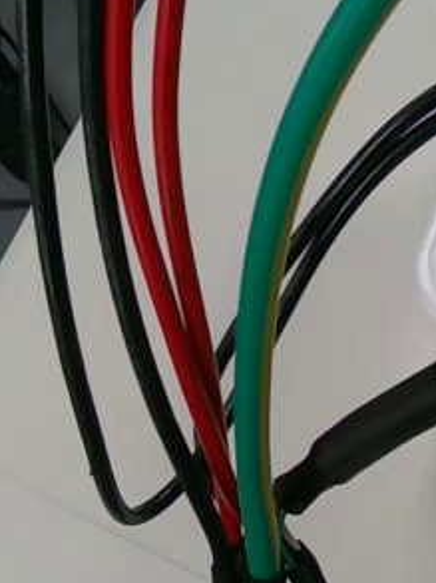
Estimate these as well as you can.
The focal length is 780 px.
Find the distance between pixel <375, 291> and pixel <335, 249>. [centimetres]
3.2 centimetres

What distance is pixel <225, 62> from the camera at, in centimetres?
46.8 centimetres

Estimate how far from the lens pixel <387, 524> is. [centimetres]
34.2 centimetres

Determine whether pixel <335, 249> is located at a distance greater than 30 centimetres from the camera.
yes

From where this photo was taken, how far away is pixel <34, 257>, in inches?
18.1 inches

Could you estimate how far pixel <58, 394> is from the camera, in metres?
0.419 metres

